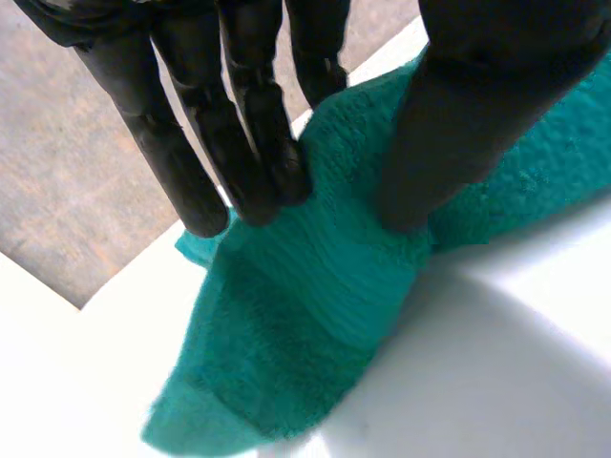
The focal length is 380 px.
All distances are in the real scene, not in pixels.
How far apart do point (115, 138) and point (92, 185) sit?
0.09 m

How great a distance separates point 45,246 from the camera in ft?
1.98

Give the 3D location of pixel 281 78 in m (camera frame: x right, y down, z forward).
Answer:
(-0.044, -0.265, 0.645)

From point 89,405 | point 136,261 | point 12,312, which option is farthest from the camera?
point 136,261

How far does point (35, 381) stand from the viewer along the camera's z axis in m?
0.44

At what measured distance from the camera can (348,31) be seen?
2.159 feet

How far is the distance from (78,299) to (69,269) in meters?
0.05

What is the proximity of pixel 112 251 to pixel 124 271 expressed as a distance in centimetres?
4.5

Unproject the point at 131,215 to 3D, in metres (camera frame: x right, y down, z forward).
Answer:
(-0.296, -0.029, 0.631)

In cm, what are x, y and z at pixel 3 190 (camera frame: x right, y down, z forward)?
(-46.0, -6.4, 56.4)

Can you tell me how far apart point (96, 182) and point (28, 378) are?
11.81 inches

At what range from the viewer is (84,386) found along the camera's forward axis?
35.8 centimetres

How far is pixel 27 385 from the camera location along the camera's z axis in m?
0.43

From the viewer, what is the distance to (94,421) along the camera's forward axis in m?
0.29

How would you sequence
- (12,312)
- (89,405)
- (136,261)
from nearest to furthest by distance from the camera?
1. (89,405)
2. (12,312)
3. (136,261)

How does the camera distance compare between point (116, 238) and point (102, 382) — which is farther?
point (116, 238)

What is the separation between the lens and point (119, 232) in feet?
2.08

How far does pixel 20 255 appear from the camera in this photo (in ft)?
1.94

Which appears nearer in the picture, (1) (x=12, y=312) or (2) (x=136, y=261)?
(1) (x=12, y=312)

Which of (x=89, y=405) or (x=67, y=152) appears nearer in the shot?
(x=89, y=405)

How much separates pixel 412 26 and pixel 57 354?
2.490ft

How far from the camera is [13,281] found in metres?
0.55

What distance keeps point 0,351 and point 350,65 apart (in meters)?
0.67
